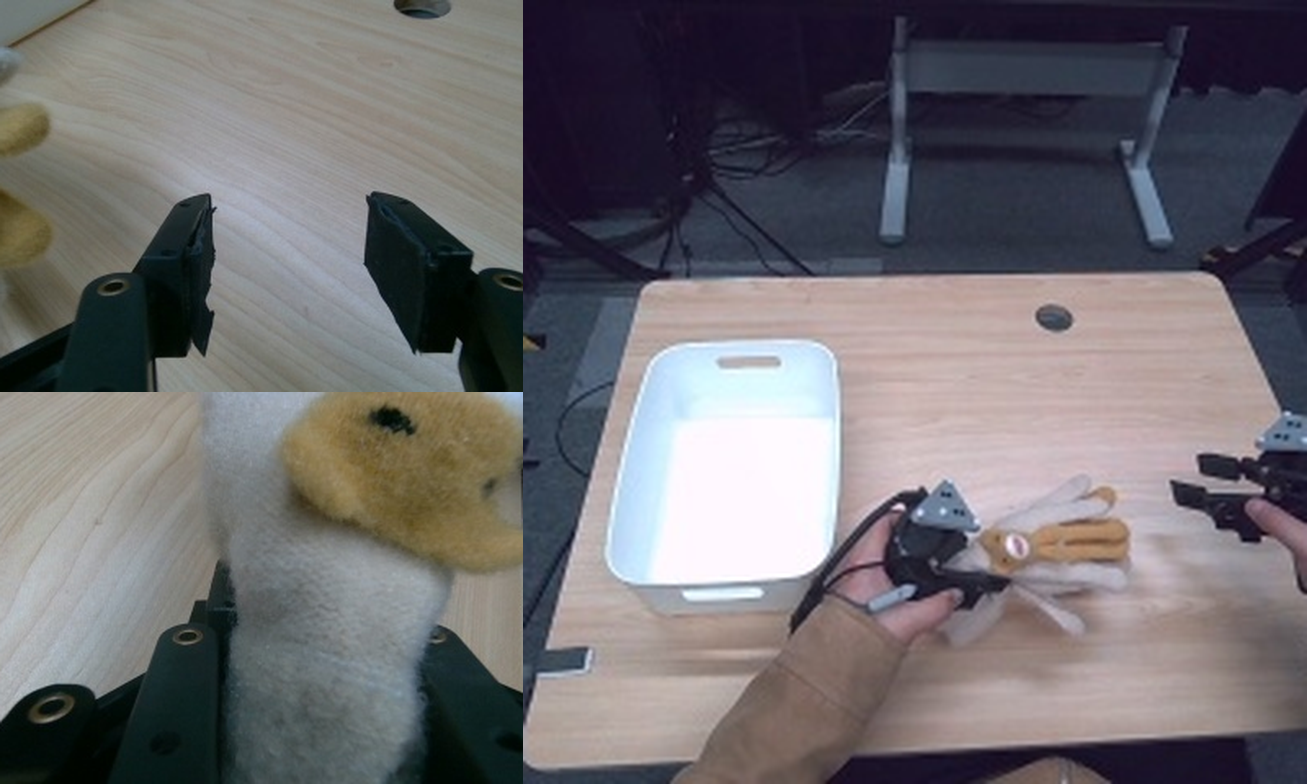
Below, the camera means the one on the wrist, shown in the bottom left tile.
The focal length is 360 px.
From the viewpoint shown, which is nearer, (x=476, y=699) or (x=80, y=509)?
(x=476, y=699)

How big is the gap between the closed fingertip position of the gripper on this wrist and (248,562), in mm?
40

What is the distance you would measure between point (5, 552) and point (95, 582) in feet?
0.136

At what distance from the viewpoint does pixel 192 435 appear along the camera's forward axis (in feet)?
0.746

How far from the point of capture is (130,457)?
20.5 centimetres

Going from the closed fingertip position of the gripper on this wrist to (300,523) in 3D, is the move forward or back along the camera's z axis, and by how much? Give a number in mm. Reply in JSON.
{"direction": "back", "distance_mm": 46}

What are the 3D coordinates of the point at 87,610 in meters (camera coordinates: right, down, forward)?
(-0.075, 0.009, 0.153)

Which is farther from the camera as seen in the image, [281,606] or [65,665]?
[65,665]

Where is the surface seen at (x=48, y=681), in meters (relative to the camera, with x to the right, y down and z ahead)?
(-0.081, 0.036, 0.135)

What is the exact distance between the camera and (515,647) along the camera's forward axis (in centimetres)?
19.8

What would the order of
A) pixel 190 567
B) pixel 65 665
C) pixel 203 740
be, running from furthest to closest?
1. pixel 190 567
2. pixel 65 665
3. pixel 203 740

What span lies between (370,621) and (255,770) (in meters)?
0.036

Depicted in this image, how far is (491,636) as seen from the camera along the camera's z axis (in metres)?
0.198

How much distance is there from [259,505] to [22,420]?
208mm

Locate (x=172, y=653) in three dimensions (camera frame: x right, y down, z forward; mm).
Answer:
(-18, 13, 72)

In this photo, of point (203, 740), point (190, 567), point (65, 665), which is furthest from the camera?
point (190, 567)

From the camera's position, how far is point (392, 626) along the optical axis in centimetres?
6.1

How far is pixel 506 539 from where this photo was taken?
5.7 centimetres

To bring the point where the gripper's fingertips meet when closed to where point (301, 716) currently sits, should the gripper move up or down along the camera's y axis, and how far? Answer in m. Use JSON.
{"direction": "down", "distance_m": 0.027}

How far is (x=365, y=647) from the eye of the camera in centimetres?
6.1

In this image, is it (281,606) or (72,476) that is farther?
(72,476)

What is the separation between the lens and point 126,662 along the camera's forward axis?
0.477 ft

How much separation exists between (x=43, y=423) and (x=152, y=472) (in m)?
0.070

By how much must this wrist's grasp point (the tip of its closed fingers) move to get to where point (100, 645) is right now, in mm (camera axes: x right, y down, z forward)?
(-72, 29, 39)

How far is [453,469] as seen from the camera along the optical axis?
0.055m

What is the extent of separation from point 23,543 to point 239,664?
0.466 ft

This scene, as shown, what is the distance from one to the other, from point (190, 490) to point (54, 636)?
4.10 inches
